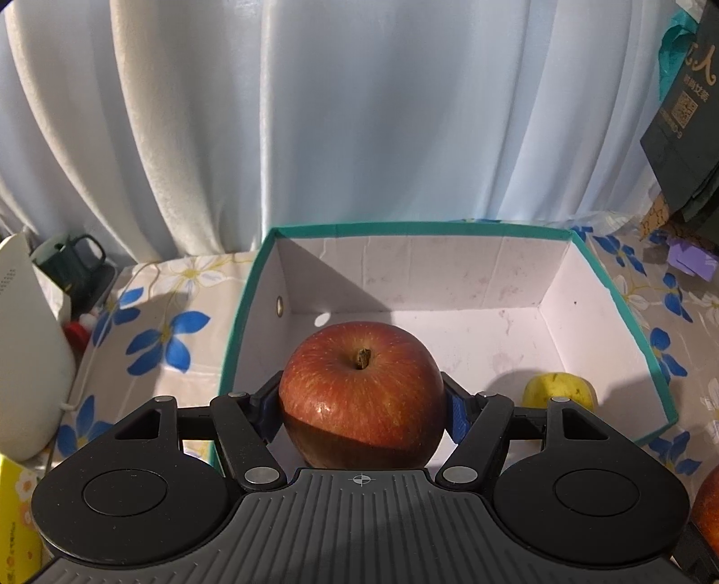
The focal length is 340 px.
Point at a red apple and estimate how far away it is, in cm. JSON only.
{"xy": [361, 395], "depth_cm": 9.9}
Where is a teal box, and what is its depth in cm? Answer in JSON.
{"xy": [449, 232], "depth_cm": 27.8}
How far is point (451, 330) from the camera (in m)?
0.326
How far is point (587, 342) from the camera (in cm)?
25.5
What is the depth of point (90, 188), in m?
0.288
